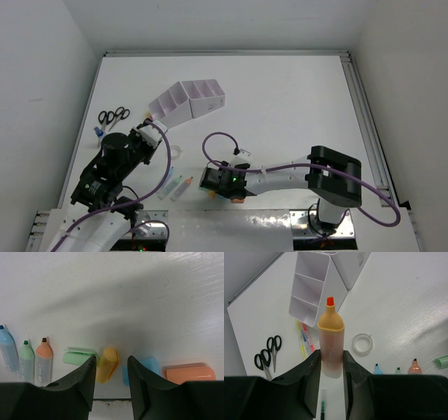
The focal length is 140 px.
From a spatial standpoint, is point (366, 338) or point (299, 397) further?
point (366, 338)

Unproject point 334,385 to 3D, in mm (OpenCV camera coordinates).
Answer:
(-7, 122, 346)

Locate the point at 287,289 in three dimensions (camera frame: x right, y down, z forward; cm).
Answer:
(-17.4, -17.0, 47.8)

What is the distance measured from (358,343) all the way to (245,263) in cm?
57.8

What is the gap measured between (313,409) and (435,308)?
33.7cm

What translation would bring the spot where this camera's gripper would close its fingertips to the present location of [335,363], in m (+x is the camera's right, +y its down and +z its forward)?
(0.004, 0.010, -0.006)

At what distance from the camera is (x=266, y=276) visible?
0.533 m

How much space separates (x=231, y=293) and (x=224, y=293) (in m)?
0.026

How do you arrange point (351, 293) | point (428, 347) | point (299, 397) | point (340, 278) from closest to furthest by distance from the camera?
point (299, 397) < point (428, 347) < point (340, 278) < point (351, 293)

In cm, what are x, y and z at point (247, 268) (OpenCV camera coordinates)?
(-38.3, -29.3, 57.6)

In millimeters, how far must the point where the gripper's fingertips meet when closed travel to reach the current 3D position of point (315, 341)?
249

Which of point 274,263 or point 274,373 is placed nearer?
point 274,373

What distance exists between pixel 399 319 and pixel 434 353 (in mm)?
104

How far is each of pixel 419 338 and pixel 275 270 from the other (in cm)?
54.1

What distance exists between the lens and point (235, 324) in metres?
0.536

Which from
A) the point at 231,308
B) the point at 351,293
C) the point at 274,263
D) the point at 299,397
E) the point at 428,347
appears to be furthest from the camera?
the point at 231,308

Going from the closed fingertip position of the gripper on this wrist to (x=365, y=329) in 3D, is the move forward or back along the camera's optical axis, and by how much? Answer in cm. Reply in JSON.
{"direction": "forward", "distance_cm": 20.0}

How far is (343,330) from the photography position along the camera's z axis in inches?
4.58

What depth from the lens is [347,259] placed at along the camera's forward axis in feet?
1.005

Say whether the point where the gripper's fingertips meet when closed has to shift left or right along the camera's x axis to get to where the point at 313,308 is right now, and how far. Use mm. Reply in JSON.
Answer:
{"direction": "left", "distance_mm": 55}

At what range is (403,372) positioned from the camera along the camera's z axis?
29.9 centimetres

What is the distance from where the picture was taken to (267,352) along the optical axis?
17.51 inches

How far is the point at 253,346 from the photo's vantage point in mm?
475

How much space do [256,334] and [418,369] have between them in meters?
0.504

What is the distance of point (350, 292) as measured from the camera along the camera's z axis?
388mm

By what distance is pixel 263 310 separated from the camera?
19.61 inches

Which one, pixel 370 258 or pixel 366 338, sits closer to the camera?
pixel 366 338
